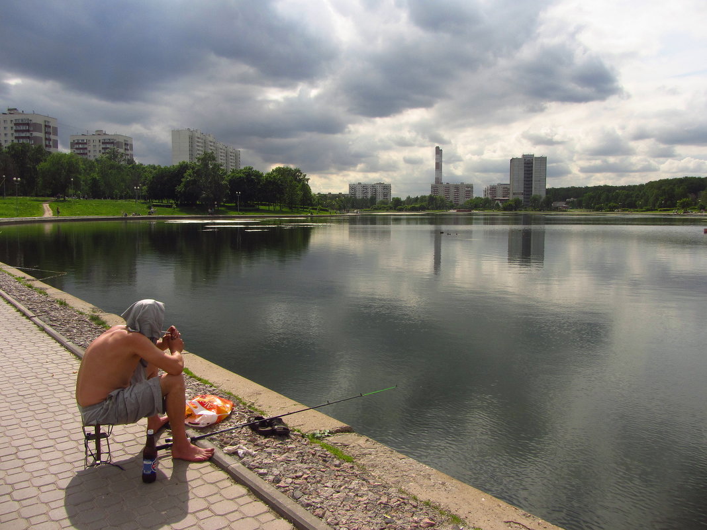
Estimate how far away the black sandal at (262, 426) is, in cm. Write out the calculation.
Edges: (249, 419), (274, 433)
True size: about 33.4 cm
Apparent size = sqrt((274 - 249)^2 + (433 - 419)^2) = 29 px
Focal length: about 480 px
Distance from the camera = focal length * true size / apparent size = 480 * 33.4 / 29 = 552.8 cm
